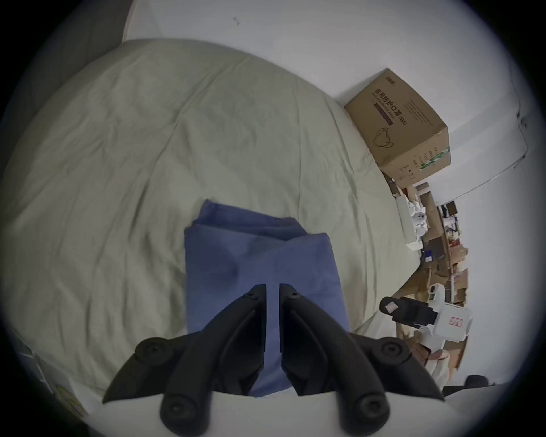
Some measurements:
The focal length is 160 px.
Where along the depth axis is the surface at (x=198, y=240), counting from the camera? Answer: 182 mm
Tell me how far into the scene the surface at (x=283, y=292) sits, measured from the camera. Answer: 93 mm
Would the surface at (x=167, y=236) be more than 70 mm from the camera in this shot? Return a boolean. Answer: true
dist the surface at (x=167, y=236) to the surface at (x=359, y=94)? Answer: 1355 mm
